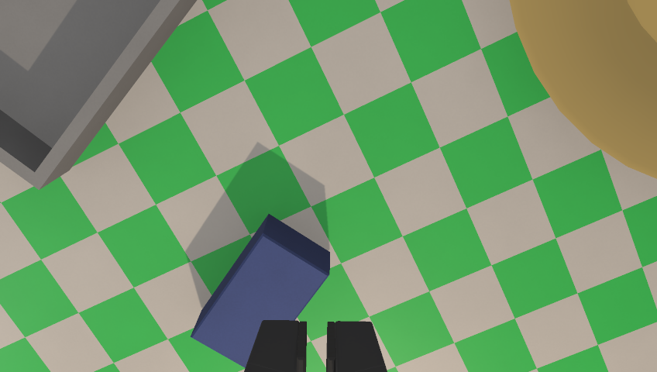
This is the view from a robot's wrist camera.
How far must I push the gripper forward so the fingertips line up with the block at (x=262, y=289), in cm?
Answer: Around 9.9 cm to go.
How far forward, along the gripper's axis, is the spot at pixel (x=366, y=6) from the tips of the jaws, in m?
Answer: Approx. 0.118 m.
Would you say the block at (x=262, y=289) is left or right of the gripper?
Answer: Confirmed: left.
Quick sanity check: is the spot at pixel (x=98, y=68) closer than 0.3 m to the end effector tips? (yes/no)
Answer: yes
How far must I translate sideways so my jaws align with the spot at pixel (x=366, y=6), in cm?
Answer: 1.9 cm to the right, more or less.
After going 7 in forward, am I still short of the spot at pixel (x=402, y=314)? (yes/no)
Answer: no
